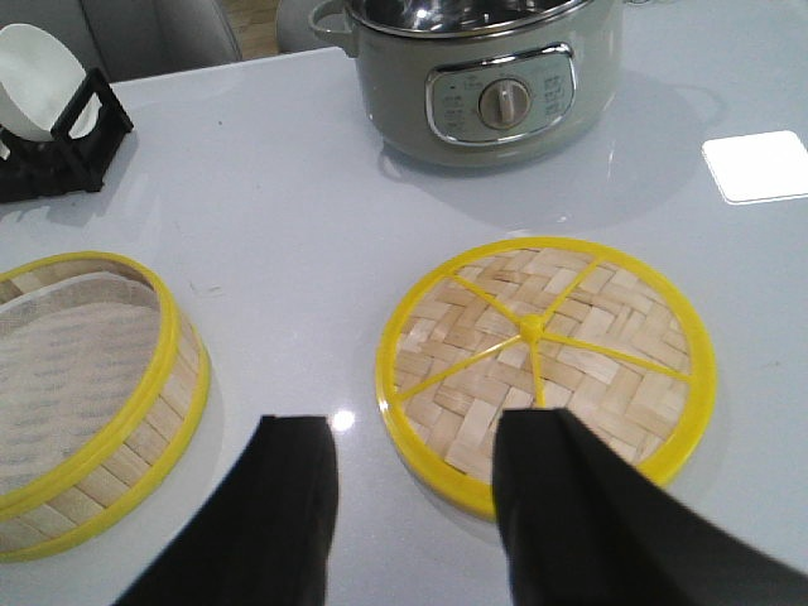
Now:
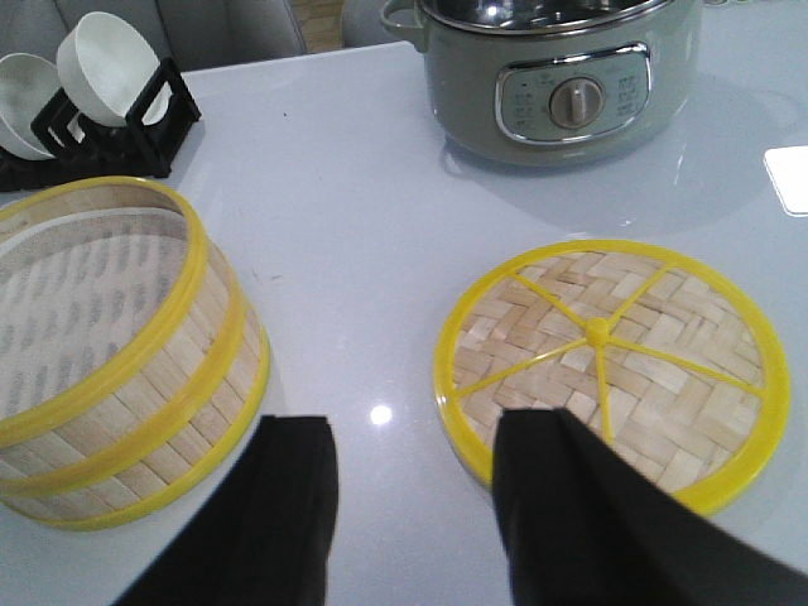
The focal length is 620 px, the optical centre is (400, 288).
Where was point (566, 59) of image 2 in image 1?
[494, 61]
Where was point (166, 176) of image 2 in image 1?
[98, 190]
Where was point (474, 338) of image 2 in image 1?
[414, 341]
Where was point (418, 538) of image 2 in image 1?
[364, 544]
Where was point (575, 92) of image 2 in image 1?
[502, 93]
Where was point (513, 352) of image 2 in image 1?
[452, 352]
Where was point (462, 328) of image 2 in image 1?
[403, 331]
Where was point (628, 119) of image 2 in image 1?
[555, 118]
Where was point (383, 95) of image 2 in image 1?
[319, 100]
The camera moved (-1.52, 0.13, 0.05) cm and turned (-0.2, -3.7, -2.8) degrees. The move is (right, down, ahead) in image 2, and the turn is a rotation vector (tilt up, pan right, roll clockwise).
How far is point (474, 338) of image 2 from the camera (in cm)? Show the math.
Match in image 1: (414, 341)
Lens distortion: small
With the camera's turn undone = (414, 341) rotated by (0.2, 3.7, 2.8) degrees = (452, 341)
Parallax in x = 452 - 474 = -22 px
Pixels from centre = 452 - 400 = 52 px
Depth = (focal length * move right - pixels from centre * move ahead) / parallax = (620 * (-1.52) - 52 * 0.05) / (-22) = (-942.4 - 2.6) / (-22) = -945 / (-22) = 43.0 cm
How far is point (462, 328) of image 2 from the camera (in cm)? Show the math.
Match in image 1: (403, 331)
Lens distortion: small
With the camera's turn undone = (403, 331) rotated by (0.2, 3.7, 2.8) degrees = (441, 330)
Parallax in x = 441 - 462 = -21 px
Pixels from centre = 441 - 400 = 41 px
Depth = (focal length * move right - pixels from centre * move ahead) / parallax = (620 * (-1.52) - 41 * 0.05) / (-21) = (-942.4 - 2.05) / (-21) = -944.45 / (-21) = 45.0 cm
